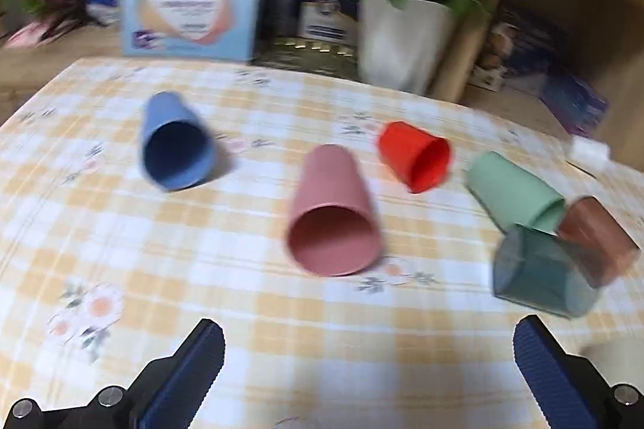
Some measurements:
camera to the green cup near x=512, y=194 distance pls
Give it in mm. around 344mm
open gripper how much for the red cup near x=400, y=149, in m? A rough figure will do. around 0.06m
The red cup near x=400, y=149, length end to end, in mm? around 82mm
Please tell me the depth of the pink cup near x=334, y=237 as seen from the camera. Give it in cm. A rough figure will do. around 30cm
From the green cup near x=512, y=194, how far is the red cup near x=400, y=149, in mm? around 122mm
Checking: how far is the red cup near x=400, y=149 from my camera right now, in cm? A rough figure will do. around 37cm
